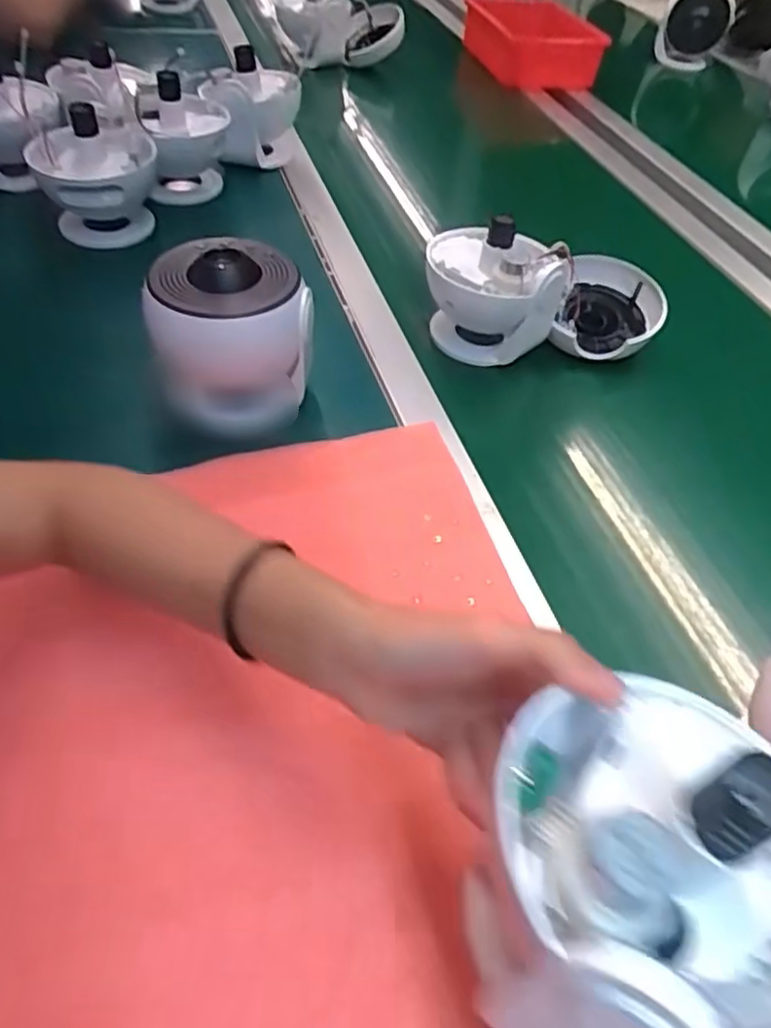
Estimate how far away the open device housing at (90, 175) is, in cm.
69.1
